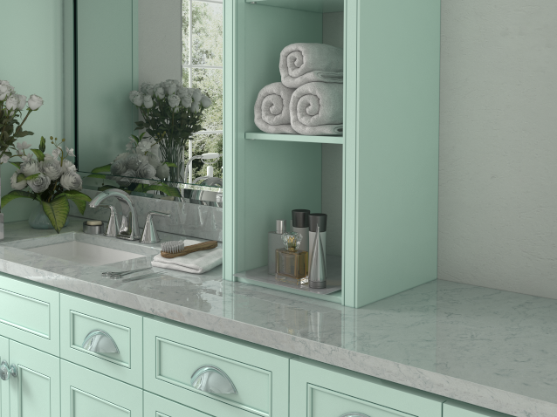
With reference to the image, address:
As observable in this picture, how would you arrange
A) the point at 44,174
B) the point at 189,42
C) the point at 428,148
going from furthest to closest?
the point at 44,174
the point at 189,42
the point at 428,148

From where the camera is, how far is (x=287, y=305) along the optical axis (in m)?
2.13

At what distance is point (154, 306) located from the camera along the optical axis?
219 centimetres

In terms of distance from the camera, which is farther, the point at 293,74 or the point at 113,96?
the point at 113,96

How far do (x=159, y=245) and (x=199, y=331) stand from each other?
2.91ft

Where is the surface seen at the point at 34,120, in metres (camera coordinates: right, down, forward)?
(-1.10, -0.40, 3.47)

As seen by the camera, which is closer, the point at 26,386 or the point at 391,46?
the point at 391,46

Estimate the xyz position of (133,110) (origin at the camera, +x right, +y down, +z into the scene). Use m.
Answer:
(-0.62, -0.42, 3.28)

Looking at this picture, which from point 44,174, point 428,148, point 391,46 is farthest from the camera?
point 44,174

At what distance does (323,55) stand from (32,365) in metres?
1.41

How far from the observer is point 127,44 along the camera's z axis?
3264 mm

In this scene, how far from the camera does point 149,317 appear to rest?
7.33 feet

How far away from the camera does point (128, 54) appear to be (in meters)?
3.26

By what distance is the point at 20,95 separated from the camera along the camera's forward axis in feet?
10.5

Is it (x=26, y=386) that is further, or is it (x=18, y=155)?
(x=18, y=155)

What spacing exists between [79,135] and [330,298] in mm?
1826

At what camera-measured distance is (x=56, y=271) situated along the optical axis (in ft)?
8.23

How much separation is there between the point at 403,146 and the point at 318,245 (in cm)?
38

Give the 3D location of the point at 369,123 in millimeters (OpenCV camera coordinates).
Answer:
(245, -229, 2069)

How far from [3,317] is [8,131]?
2.59ft

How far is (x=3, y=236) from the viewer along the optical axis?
3.02 meters

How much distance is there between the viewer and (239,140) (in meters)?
2.34

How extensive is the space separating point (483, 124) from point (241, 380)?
1.01 m
